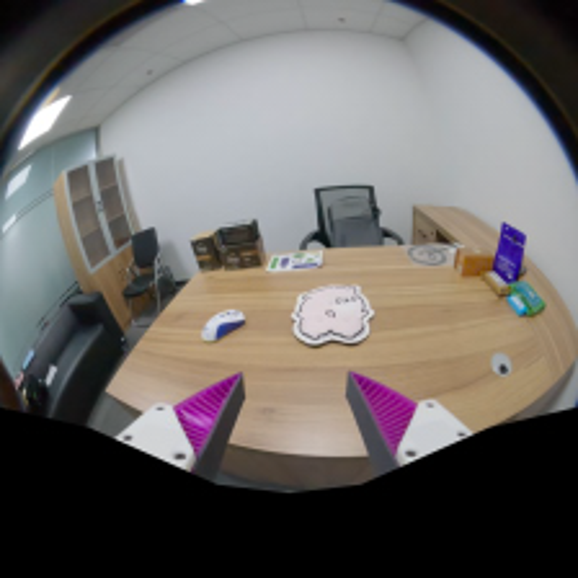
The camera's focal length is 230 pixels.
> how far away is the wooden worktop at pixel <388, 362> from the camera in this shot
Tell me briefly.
Measured from the camera, the wooden worktop at pixel <388, 362> is 0.39 meters away.
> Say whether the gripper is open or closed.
It is open.
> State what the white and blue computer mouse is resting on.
The mouse is resting on the wooden desk.
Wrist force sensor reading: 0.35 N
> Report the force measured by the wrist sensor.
0.35 N
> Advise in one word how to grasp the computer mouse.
Gently
